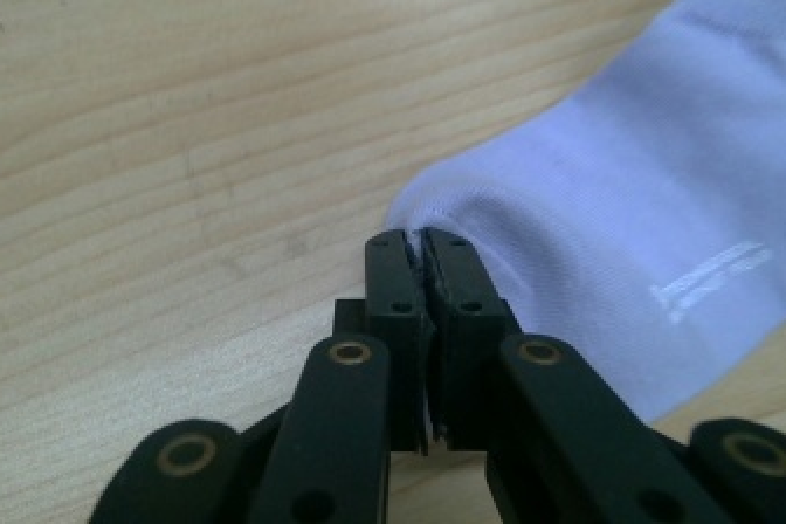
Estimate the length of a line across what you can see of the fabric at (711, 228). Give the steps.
Real span ≈ 7.8 cm
Endpoints: (603, 74), (777, 323)
Apparent span = √((777 − 603)² + (323 − 74)²) = 304 px
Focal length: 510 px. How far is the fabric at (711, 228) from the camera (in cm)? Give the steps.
Distance = focal length × real span / apparent span = 510 × 7.8 / 304 = 13.1 cm
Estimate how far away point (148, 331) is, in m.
0.121
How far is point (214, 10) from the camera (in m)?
0.158
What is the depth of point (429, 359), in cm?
8.6
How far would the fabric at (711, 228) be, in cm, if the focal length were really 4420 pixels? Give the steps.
Distance = focal length × real span / apparent span = 4420 × 7.8 / 304 = 113.4 cm
